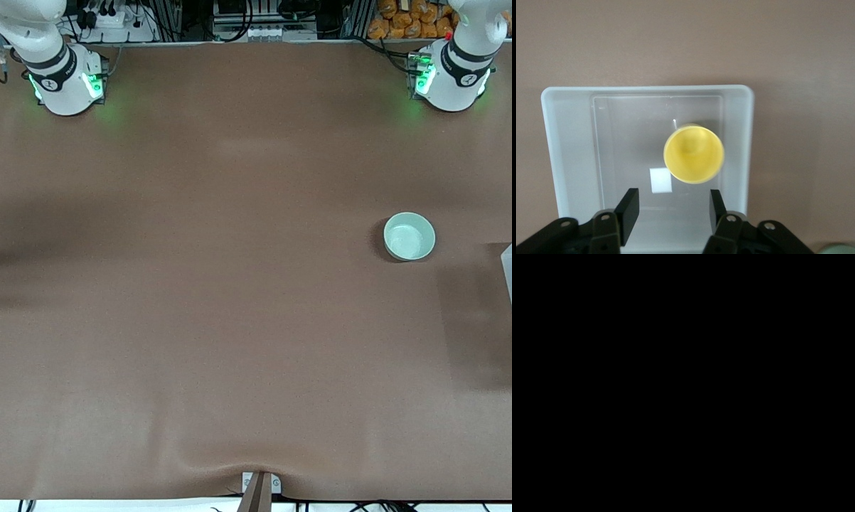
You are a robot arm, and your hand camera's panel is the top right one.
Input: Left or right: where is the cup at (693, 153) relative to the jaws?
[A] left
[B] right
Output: B
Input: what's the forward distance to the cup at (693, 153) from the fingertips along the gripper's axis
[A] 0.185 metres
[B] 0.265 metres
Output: A
